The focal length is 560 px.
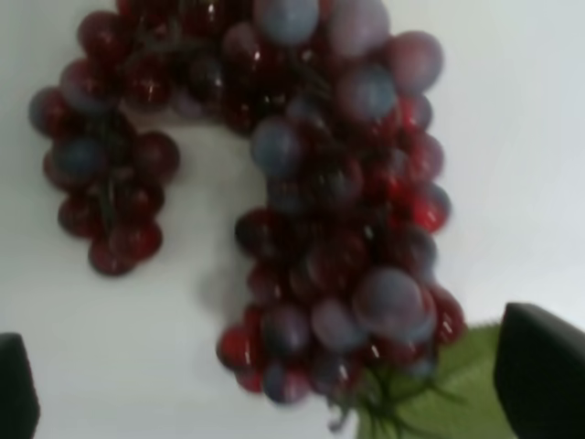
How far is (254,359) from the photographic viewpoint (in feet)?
0.62

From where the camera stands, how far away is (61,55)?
0.21 m

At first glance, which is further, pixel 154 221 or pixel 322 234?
pixel 154 221

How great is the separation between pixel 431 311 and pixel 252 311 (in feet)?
0.21

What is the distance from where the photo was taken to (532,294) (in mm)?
228

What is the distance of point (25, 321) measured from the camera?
0.751 ft

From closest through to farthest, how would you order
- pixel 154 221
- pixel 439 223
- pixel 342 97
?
pixel 342 97
pixel 439 223
pixel 154 221

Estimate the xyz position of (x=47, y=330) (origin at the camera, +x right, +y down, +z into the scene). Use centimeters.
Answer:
(-10.1, 4.0, 22.9)

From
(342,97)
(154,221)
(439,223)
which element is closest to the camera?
(342,97)

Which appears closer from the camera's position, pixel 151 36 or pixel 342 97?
pixel 342 97

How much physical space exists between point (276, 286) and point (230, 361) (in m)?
0.03

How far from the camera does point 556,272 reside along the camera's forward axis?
227 mm

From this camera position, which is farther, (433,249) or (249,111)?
(249,111)

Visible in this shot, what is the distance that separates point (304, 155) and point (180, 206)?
0.08 meters

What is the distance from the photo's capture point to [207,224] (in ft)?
0.73

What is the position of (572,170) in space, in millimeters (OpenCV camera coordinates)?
(107, -24, 221)

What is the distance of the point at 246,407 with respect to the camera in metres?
0.23

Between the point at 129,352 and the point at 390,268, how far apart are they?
0.420 ft

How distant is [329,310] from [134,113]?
4.50 inches

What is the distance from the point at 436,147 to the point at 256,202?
7.4 centimetres

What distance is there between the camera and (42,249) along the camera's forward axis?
0.23 meters

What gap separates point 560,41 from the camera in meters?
0.21

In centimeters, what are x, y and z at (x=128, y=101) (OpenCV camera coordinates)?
(-5.7, -4.4, 19.1)
